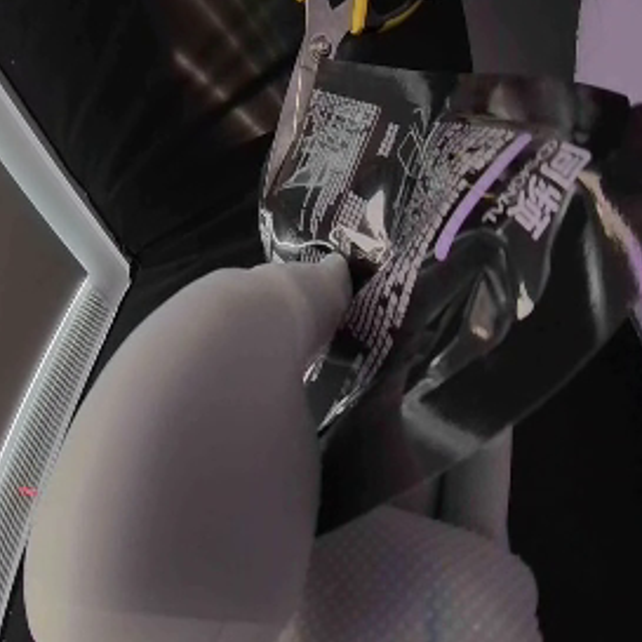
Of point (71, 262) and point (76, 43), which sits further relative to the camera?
point (71, 262)

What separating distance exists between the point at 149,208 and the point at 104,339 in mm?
582

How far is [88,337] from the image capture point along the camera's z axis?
49.33 inches

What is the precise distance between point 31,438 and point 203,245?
1038mm

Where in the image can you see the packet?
(455, 233)

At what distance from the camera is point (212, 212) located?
1416 mm

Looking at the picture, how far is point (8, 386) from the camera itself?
850mm

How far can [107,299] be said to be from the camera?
1381mm

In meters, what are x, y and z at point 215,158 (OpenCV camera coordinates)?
(-0.438, -0.566, 1.245)

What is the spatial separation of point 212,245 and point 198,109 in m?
0.48

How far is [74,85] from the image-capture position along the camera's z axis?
0.92 m

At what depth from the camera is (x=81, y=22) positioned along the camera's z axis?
30.42 inches

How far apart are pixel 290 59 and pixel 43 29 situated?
101.4cm

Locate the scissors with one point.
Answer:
[323,43]

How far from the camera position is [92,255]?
1298mm

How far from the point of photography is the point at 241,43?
3.183 ft

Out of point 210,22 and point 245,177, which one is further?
point 245,177

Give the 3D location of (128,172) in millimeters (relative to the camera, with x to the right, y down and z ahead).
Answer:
(-866, -561, 1220)
